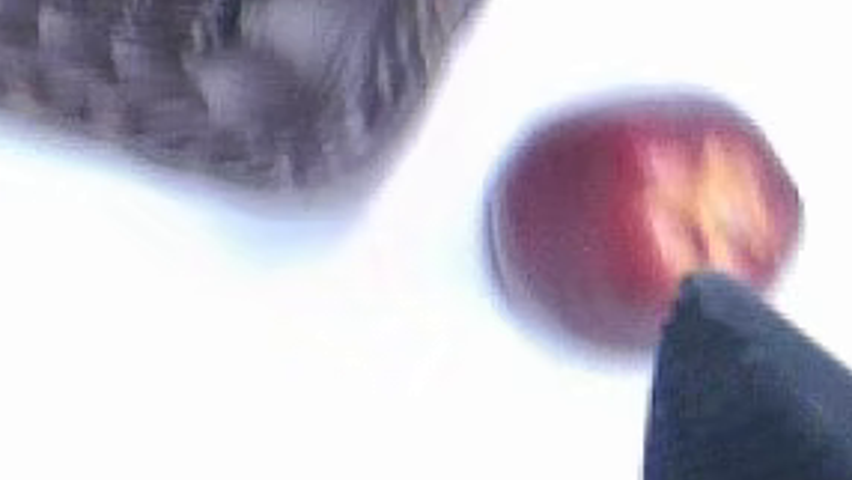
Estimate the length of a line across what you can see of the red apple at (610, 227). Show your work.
True span: about 7.8 cm
Edges: (499, 282), (773, 149)
Span in pixels = sqrt((773 - 499)^2 + (282 - 149)^2) = 305 px
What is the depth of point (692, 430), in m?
0.11
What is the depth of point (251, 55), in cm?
36.1
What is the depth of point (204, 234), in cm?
37.5
